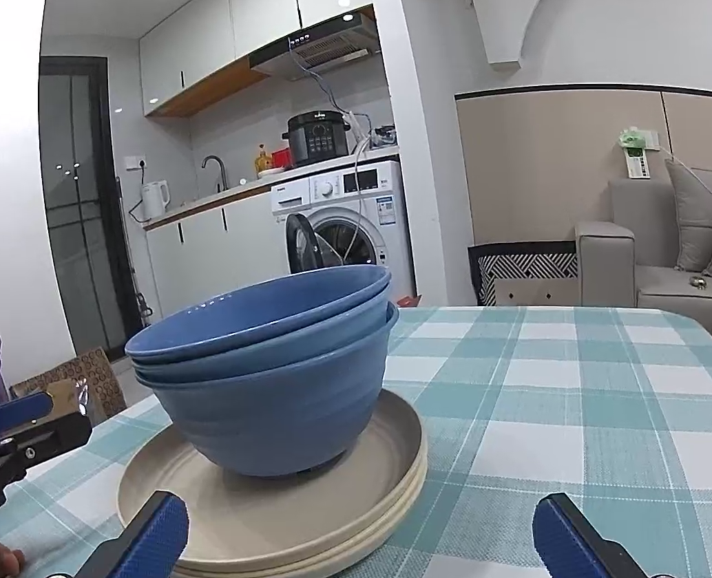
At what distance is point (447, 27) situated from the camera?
1.88 m

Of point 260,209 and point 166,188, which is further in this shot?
point 166,188

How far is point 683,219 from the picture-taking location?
1311 mm

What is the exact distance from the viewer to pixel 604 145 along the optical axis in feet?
5.42

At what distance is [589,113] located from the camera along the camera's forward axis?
1653mm

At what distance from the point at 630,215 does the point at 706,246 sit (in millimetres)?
385

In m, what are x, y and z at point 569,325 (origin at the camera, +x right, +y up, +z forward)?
(0.293, -0.040, 0.530)

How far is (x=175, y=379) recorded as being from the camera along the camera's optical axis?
0.18 meters

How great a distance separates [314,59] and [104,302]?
1.91m

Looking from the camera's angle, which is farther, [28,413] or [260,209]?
[260,209]

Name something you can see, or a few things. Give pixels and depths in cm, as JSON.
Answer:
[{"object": "checked worktop", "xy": [581, 399], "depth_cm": 31.9}]

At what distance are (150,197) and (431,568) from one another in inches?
110.09

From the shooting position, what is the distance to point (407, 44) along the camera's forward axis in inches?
58.83

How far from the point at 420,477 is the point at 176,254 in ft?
8.36

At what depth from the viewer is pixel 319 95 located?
234.4 cm

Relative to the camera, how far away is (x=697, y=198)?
124.9cm

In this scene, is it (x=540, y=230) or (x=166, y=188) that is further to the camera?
(x=166, y=188)

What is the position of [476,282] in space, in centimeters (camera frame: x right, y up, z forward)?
(58.4, 4.4, 201.9)
